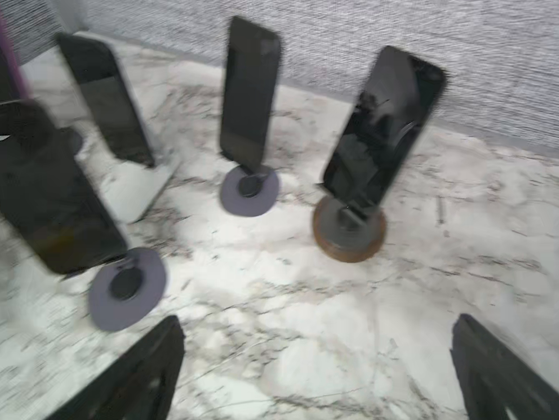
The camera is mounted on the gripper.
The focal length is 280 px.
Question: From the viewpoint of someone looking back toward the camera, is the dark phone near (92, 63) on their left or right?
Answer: right

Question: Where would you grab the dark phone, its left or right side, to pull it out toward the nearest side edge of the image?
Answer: left

